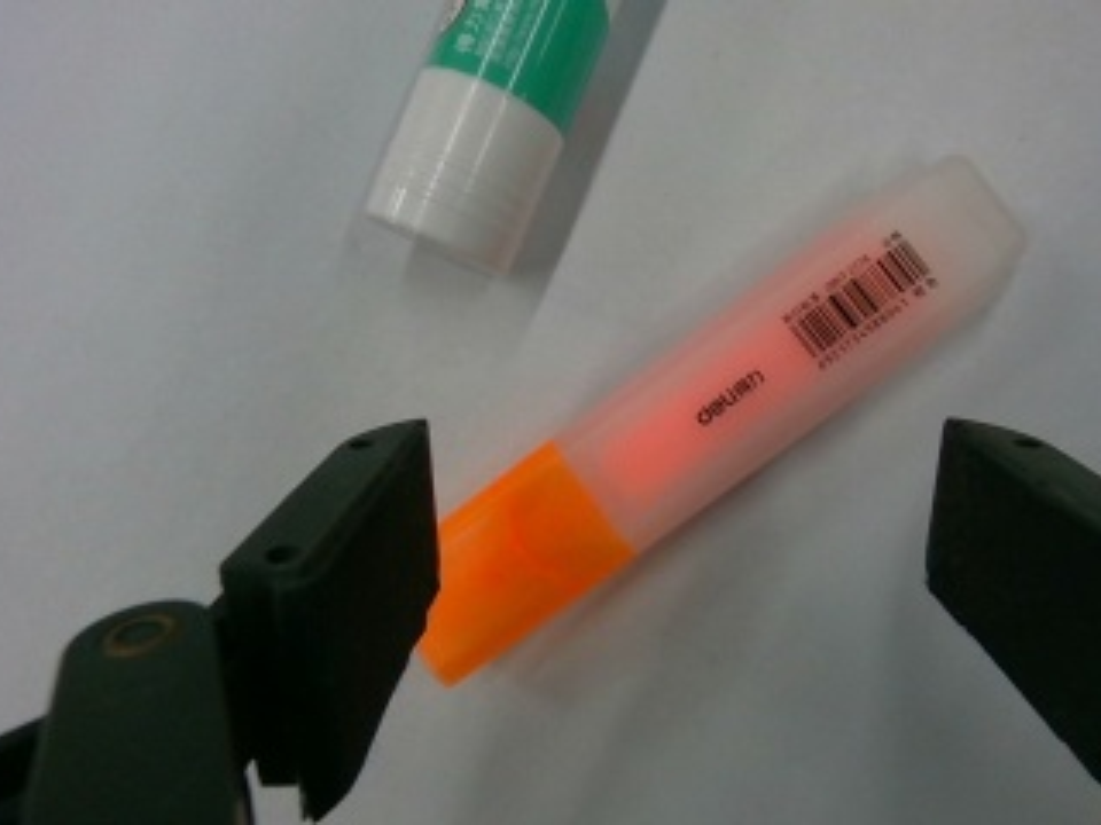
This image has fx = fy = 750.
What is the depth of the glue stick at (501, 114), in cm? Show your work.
Actual span ≈ 2.4 cm
Endpoints: (419, 80), (562, 140)
Apparent span = √((562 − 419)² + (140 − 80)²) = 155 px
Depth = focal length × actual span ÷ apparent span = 750 × 2.4 ÷ 155 = 11.6 cm
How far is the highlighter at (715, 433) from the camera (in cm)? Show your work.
Actual span ≈ 2.3 cm
Endpoints: (661, 359), (746, 476)
Apparent span = √((746 − 661)² + (476 − 359)²) = 145 px
Depth = focal length × actual span ÷ apparent span = 750 × 2.3 ÷ 145 = 11.9 cm
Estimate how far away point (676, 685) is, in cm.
13.3
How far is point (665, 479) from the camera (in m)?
0.12
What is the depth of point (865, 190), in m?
0.13
